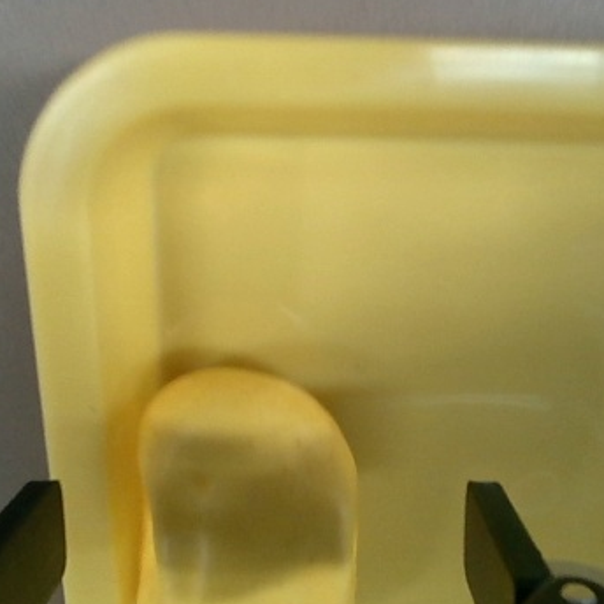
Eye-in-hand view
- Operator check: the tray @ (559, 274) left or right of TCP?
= right
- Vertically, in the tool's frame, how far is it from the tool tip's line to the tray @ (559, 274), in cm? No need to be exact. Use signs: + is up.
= 6
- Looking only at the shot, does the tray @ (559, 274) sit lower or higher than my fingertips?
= higher
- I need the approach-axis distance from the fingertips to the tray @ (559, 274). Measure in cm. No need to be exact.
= 3
